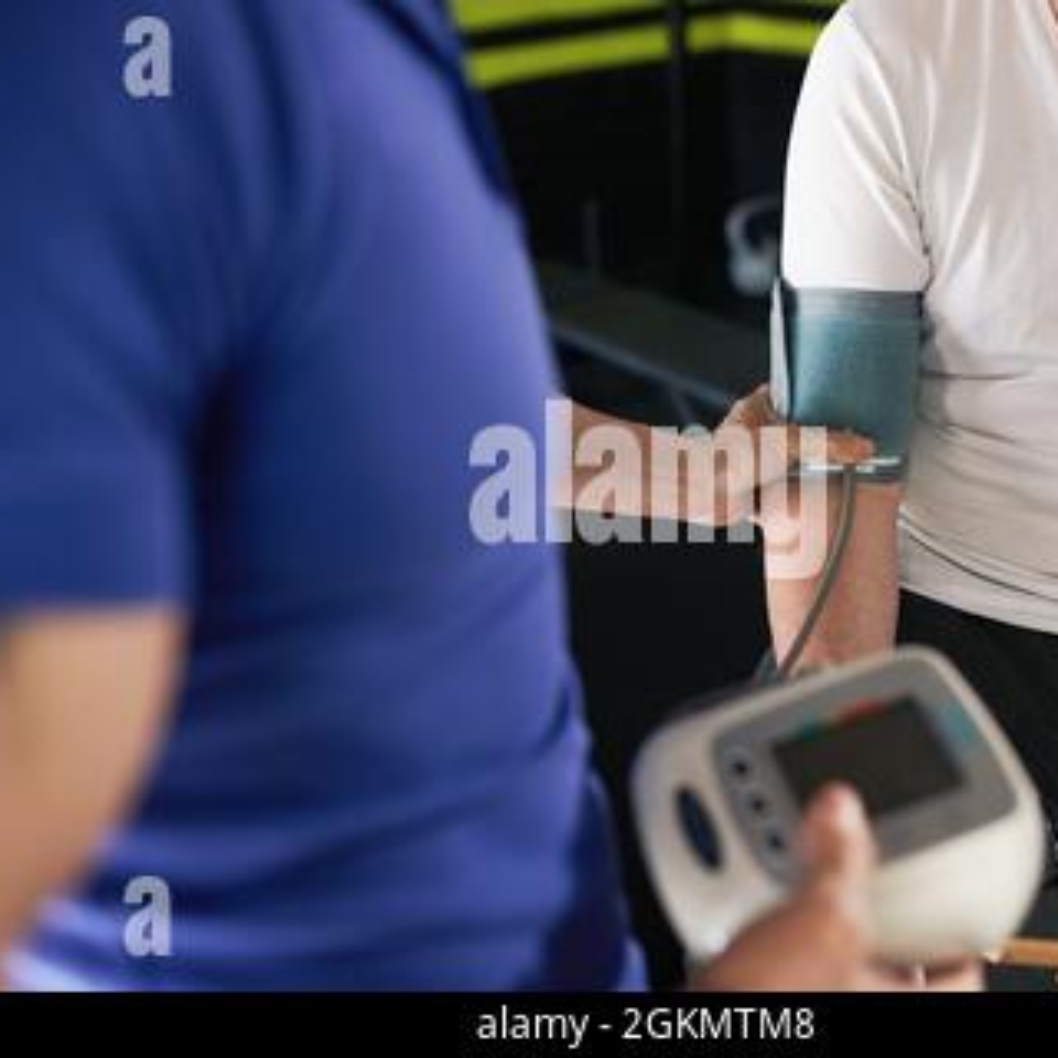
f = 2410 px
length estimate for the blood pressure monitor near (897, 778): 14.5cm
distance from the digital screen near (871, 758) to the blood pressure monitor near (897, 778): 1.2cm
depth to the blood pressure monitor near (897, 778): 85.6cm
